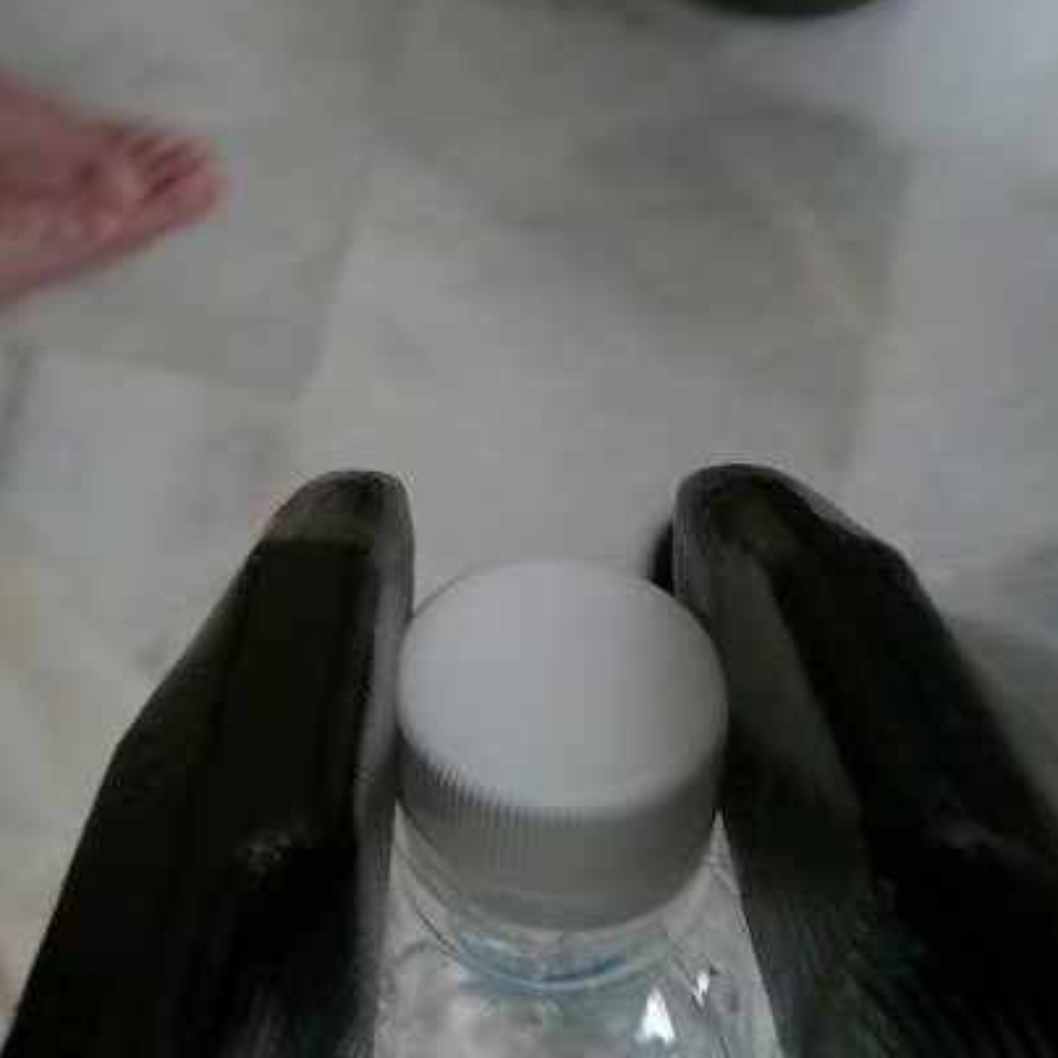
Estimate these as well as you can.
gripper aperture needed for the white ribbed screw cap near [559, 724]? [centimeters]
Approximately 2.4 centimeters

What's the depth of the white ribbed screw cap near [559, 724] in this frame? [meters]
Approximately 0.079 meters

